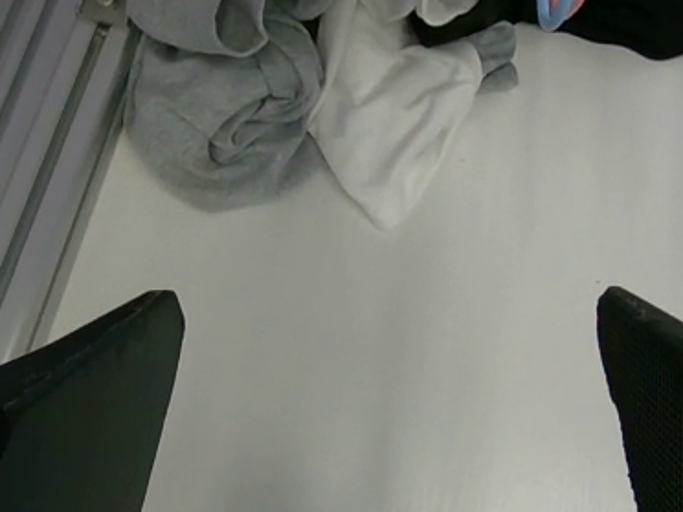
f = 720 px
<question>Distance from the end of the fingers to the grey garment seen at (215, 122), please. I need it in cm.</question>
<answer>Roughly 30.6 cm.</answer>
